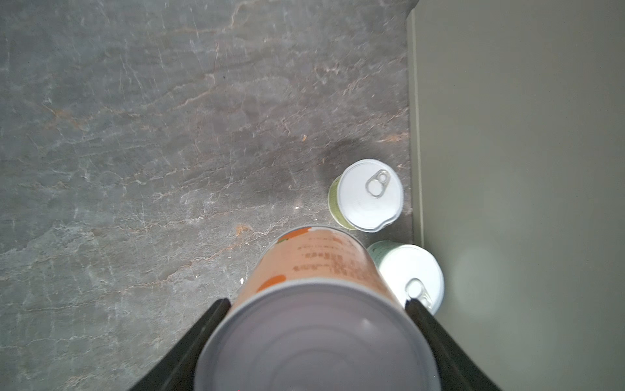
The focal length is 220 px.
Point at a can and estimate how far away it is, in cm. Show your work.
Pixel: (365, 193)
Opposite edges: (348, 167), (383, 227)
Size in the image = √((383 − 348)² + (227 − 167)²) = 69 px
Real size ≈ 7.2 cm
Depth = focal length × real size / size in the image = 220 × 7.2 / 69 = 23.0 cm
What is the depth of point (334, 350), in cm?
6.5
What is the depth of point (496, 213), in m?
0.185
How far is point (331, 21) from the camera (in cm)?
33.2
